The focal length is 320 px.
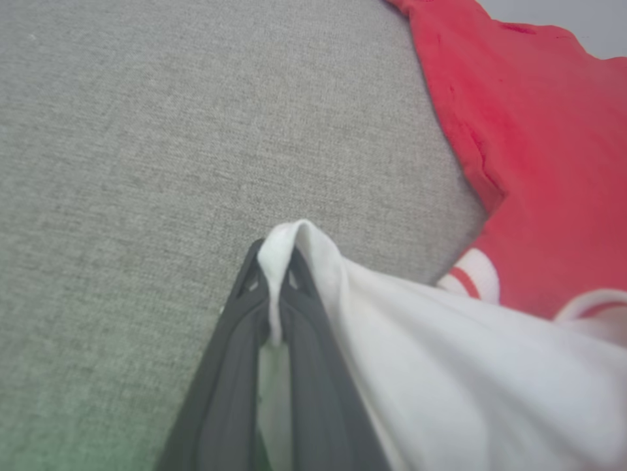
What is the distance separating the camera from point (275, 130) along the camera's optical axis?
0.433 ft

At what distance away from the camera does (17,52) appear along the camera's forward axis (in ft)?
0.41

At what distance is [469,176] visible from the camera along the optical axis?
5.60 inches

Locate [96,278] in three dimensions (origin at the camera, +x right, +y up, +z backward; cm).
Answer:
(-6.4, -1.3, -8.8)

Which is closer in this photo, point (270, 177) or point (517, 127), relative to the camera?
point (270, 177)

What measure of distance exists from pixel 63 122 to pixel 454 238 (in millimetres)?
156

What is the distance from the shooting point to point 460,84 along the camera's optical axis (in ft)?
0.59

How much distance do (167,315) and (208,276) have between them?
1.6 cm

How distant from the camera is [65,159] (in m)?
0.10

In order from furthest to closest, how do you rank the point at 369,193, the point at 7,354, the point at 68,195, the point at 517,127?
the point at 517,127
the point at 369,193
the point at 68,195
the point at 7,354

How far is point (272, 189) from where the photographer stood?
117mm

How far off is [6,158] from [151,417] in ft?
0.33

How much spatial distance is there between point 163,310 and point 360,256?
0.07 m

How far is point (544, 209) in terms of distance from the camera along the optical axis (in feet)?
0.47

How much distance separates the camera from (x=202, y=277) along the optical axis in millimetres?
96

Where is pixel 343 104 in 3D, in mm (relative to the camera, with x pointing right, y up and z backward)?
(14, 62, -151)

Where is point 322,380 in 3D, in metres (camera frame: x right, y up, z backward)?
(0.002, -0.028, -0.063)

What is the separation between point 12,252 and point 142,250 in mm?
37

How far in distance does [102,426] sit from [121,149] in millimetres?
89

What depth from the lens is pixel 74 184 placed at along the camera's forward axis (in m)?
0.10

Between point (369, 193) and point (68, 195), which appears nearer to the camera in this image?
point (68, 195)

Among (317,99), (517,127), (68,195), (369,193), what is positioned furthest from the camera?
(517,127)

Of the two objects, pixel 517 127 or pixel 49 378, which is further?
pixel 517 127
